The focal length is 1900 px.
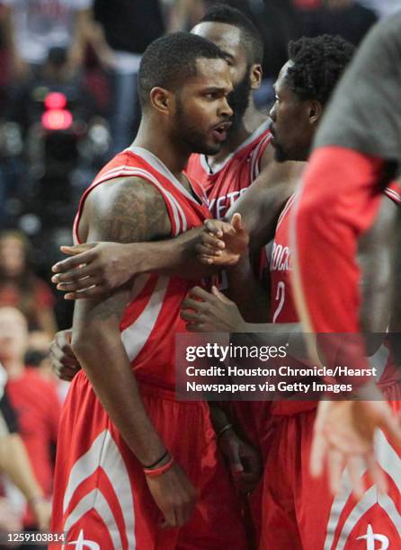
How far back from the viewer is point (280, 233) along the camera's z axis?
6.10m

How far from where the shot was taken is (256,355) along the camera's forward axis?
601cm

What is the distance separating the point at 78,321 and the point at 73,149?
34.3 ft

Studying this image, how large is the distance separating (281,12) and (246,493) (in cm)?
815

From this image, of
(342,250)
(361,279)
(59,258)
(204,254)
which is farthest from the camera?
(59,258)

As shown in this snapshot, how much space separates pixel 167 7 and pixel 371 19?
6.92 ft

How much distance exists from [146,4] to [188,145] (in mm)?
9877

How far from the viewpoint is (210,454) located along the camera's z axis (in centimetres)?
622

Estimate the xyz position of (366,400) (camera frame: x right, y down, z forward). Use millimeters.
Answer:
(273, 207, 3127)

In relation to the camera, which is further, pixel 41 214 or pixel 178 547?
pixel 41 214

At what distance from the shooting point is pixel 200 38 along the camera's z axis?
6281mm

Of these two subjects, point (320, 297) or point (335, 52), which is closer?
point (320, 297)

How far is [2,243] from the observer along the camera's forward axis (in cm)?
1375

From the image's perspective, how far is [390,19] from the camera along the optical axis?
10.0 feet

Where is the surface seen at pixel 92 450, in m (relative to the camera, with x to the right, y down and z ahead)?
(-0.35, 0.56, 6.05)

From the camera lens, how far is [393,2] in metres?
15.8

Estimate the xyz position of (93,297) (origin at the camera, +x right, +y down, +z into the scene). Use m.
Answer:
(-0.32, 0.07, 5.65)

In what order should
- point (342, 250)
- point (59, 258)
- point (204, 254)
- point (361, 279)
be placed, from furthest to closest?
1. point (59, 258)
2. point (204, 254)
3. point (361, 279)
4. point (342, 250)

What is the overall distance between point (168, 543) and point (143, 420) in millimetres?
541

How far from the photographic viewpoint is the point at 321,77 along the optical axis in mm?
6008

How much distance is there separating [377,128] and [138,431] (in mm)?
2820

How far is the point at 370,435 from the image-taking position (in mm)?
3133

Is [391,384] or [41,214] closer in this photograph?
[391,384]
